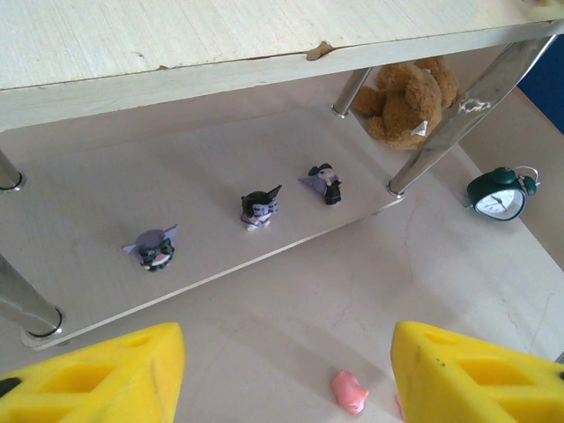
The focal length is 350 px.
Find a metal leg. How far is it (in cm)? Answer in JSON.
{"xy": [515, 61], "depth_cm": 34.0}
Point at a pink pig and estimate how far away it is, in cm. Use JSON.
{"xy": [351, 396], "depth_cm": 39.9}
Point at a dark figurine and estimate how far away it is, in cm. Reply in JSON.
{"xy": [153, 250], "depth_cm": 31.9}
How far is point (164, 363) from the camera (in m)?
0.08
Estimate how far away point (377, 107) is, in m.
0.66
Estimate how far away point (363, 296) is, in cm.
49.4
